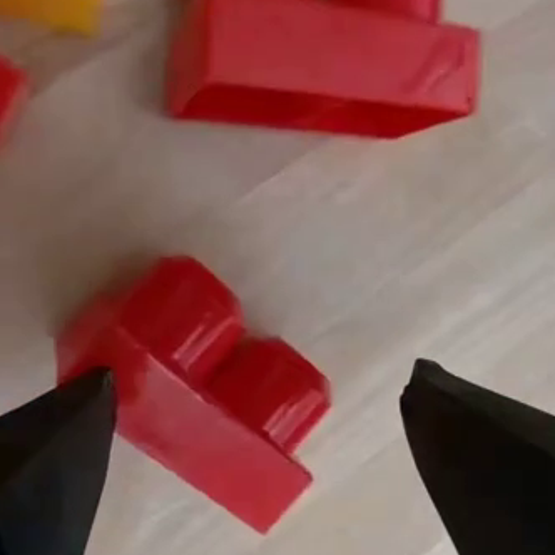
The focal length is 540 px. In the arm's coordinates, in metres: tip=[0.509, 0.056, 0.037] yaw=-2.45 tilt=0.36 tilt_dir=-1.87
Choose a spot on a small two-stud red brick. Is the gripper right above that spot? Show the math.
Small two-stud red brick: pixel (193, 381)
Spot straight below the gripper: (225, 359)
Offset right in the picture ~ -0.009 m
Offset up in the picture ~ -0.003 m
Picture right, in the arm's axes = (cos(yaw), sin(yaw)) = (cos(-2.45), sin(-2.45)) = (-0.770, -0.638)
Picture up, in the arm's axes = (-sin(yaw), cos(yaw)) = (0.638, -0.770)
Move = offset right * picture right + offset up * picture up = -0.009 * (-0.770, -0.638) + (-0.003) * (0.638, -0.770) = (0.005, 0.008) m
New position = tip + move = (0.509, 0.056) + (0.005, 0.008) = (0.514, 0.064) m
Length of the move = sqrt(0.005**2 + 0.008**2) = 0.009 m
Lined up (within 0.02 m)? 0.009 < 0.02, so yes
